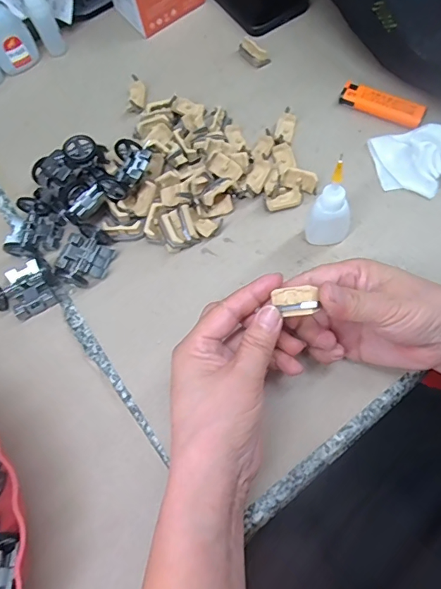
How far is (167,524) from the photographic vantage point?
0.24 metres

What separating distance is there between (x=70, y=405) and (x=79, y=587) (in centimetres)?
11.6

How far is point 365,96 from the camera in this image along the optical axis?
0.40 m

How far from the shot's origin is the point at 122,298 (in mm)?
362

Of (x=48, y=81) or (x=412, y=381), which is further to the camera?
(x=48, y=81)

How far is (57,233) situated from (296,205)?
0.21 meters

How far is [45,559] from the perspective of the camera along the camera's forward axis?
12.04 inches

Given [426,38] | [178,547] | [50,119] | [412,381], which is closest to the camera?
[178,547]

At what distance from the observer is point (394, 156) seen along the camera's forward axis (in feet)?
1.22

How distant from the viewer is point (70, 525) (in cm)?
31.1

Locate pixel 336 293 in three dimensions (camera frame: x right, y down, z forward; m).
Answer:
(0.069, -0.001, 0.253)

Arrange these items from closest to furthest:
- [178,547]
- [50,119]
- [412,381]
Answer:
1. [178,547]
2. [412,381]
3. [50,119]

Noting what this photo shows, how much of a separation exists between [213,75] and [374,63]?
166mm

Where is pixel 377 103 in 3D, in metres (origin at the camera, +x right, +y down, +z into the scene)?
(0.150, -0.182, 0.393)

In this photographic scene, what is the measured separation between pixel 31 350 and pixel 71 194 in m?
0.14

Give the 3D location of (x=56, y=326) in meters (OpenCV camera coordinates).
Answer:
(-0.132, 0.025, 0.357)

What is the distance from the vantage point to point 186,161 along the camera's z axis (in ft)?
1.25

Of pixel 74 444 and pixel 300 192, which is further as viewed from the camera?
pixel 300 192

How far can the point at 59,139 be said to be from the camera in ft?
1.41

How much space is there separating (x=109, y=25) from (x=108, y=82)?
8.0 centimetres

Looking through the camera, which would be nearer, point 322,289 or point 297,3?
point 322,289

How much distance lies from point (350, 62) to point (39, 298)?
14.78 inches

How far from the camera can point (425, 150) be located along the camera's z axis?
35.8 centimetres
